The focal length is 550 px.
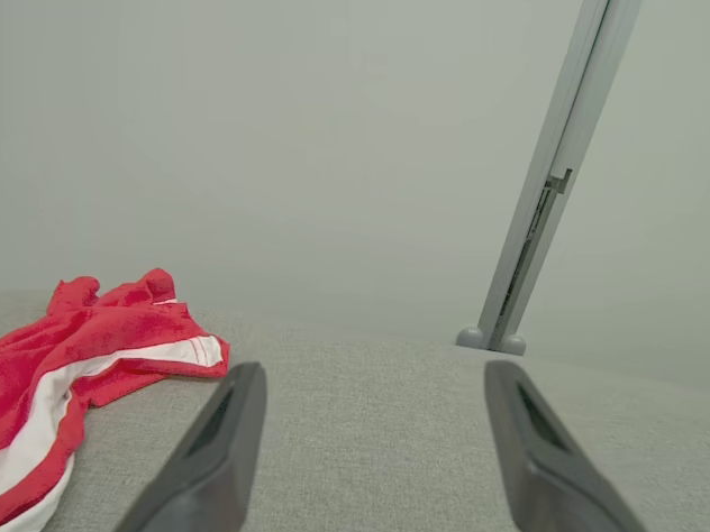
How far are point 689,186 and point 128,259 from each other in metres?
0.792

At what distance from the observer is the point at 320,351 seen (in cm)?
43.7

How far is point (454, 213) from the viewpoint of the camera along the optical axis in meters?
0.772

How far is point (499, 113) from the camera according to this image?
0.726 metres

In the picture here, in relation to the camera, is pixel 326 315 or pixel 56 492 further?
pixel 326 315

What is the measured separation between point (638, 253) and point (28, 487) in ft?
2.603

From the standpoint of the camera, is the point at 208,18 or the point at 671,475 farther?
the point at 208,18

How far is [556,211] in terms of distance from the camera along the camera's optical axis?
30.30 inches

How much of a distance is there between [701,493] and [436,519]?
0.649ft

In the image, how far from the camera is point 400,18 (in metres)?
0.689

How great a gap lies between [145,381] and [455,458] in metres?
0.200

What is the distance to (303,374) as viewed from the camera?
0.395 m

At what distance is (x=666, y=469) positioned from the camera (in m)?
0.354

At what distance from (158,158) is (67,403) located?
1.657 ft

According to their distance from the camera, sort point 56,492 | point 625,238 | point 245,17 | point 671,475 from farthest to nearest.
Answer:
point 625,238 → point 245,17 → point 671,475 → point 56,492

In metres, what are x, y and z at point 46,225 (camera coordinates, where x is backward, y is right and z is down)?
(-0.785, -0.423, -0.055)

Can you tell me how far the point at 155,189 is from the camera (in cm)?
76.4

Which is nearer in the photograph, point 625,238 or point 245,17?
point 245,17

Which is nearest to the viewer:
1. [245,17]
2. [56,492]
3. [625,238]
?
[56,492]

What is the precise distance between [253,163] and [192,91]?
11.0 cm

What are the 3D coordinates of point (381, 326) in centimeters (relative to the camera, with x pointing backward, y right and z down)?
(-82.8, 3.9, 9.1)

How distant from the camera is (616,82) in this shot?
2.334 ft

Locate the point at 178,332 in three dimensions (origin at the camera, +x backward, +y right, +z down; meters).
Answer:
(-0.392, -0.125, 0.048)
